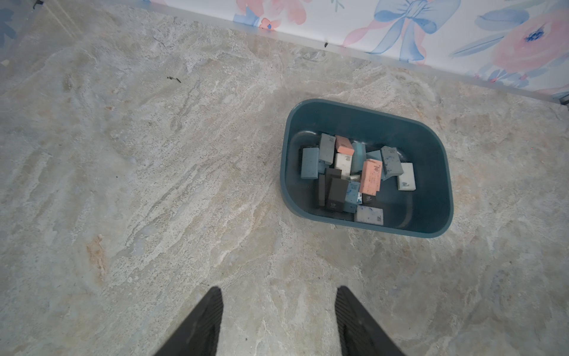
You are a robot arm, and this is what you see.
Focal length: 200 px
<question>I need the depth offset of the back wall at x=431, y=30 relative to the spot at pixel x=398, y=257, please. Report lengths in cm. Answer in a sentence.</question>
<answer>The back wall at x=431, y=30 is farther by 8.4 centimeters.</answer>
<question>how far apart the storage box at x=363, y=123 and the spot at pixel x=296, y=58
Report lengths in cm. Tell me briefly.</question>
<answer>Straight line: 18.2 centimeters.</answer>
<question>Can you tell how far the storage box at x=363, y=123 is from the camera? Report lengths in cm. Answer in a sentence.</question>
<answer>The depth is 31.5 centimeters.</answer>
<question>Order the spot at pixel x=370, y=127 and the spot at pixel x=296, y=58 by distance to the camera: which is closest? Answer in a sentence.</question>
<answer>The spot at pixel x=370, y=127 is the nearer one.</answer>
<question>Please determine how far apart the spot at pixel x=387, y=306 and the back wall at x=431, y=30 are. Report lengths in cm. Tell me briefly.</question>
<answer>Around 48.4 centimeters, point to point.</answer>
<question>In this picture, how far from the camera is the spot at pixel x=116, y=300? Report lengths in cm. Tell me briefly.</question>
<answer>24.1 centimeters.</answer>
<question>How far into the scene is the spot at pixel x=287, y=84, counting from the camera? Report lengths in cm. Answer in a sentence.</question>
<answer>It's 36.4 centimeters away.</answer>
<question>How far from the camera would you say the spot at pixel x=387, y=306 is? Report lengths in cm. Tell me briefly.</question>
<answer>28.9 centimeters or so.</answer>
